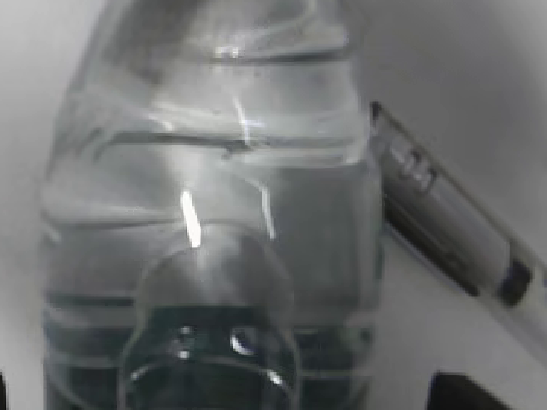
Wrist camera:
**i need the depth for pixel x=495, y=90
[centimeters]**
16 centimeters

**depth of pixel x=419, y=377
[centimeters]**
18 centimeters

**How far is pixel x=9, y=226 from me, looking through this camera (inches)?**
6 inches

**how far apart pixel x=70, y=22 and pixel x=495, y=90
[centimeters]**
9 centimeters

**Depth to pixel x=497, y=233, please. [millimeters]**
174 millimeters

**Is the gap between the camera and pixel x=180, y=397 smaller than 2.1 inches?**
no

